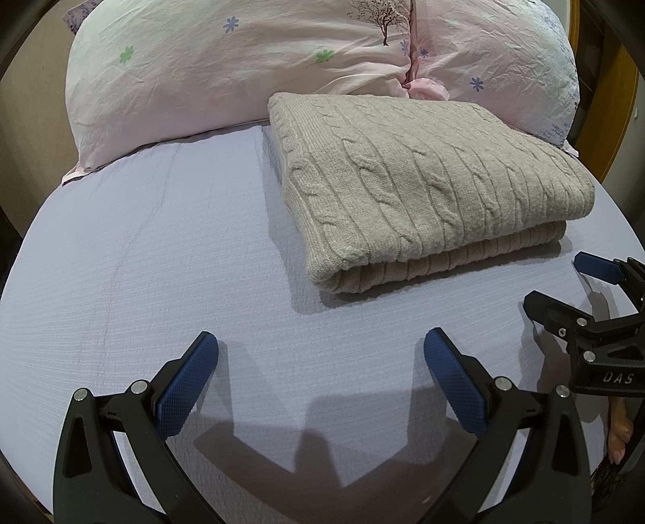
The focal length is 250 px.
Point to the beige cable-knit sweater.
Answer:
(427, 190)

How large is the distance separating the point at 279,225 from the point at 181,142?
0.633ft

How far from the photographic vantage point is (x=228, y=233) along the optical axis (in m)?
0.14

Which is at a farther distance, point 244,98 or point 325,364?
point 244,98

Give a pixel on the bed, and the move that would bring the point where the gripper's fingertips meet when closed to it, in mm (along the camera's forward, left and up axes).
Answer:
[141, 250], offset (0, 116, 43)

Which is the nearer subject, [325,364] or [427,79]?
[325,364]

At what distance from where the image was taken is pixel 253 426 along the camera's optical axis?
7.8 cm

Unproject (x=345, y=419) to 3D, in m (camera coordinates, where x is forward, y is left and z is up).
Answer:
(0.080, -0.009, -0.059)

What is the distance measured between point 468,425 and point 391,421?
0.108 feet

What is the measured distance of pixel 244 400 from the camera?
84 millimetres

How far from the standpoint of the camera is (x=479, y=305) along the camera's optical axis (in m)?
0.11

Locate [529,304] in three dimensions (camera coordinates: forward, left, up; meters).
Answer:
(0.104, -0.120, -0.024)

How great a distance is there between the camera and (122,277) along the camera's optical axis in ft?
0.39

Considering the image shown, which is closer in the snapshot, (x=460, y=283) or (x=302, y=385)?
(x=302, y=385)

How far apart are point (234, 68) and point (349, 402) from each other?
10.85 inches

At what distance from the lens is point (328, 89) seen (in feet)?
0.71

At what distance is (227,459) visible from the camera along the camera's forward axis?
0.07 m

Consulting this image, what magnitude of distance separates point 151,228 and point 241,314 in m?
0.10

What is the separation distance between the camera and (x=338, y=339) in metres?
0.10
